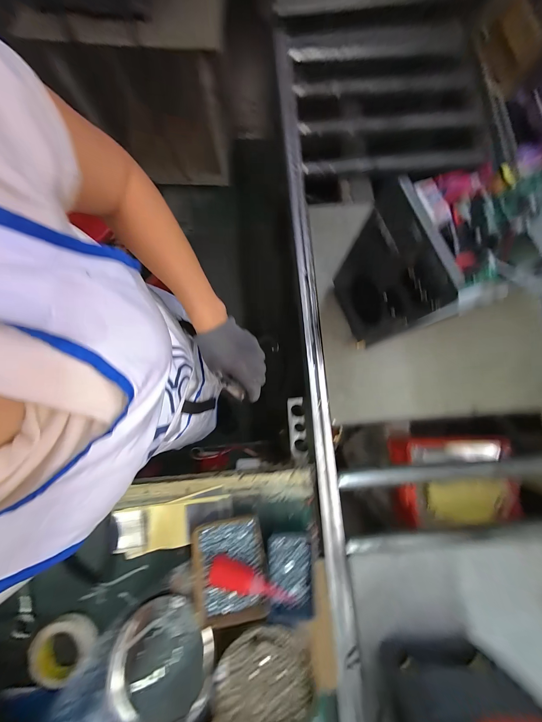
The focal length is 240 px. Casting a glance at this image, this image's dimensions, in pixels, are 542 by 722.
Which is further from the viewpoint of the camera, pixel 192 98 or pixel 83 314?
pixel 192 98

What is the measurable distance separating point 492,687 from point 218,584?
0.49 meters

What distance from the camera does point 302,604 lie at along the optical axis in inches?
18.49

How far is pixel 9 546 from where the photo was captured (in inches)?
6.15

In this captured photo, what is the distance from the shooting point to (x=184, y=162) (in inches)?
51.56

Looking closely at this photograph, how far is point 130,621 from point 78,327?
26.11 inches

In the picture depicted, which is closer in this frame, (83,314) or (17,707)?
(83,314)

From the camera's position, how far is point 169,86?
963mm

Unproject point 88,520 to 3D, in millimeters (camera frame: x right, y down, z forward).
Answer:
(-154, 135, 202)

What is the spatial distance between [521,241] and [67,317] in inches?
22.39

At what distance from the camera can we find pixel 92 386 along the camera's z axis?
157mm

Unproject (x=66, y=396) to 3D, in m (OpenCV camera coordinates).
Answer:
(-0.126, 0.022, 0.147)

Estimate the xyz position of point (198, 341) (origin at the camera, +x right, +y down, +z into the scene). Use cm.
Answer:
(-9.8, -2.6, 32.2)

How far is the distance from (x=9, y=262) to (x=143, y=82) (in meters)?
1.42

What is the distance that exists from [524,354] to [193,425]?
31.06 inches

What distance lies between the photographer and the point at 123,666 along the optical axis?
461 millimetres

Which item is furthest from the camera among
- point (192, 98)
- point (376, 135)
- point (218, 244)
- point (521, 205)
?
point (218, 244)

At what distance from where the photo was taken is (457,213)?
33.6 centimetres

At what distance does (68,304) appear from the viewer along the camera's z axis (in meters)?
0.14

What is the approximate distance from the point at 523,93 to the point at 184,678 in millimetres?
1791

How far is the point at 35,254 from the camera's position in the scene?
0.414 ft

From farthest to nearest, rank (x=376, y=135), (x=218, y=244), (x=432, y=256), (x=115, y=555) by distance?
(x=218, y=244)
(x=376, y=135)
(x=115, y=555)
(x=432, y=256)

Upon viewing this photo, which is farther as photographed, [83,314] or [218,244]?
[218,244]
